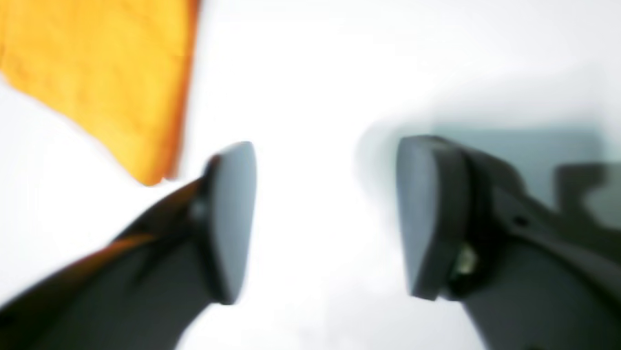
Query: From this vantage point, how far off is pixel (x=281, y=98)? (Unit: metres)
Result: Roughly 0.151m from the viewpoint.
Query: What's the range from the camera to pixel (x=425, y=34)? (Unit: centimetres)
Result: Roughly 11.2cm.
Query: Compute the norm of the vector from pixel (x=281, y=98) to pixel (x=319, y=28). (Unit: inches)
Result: Around 1.2in.
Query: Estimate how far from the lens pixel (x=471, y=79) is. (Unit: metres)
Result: About 0.107m from the camera.
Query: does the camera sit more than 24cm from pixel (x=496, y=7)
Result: no
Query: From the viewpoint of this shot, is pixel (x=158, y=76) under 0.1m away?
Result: no
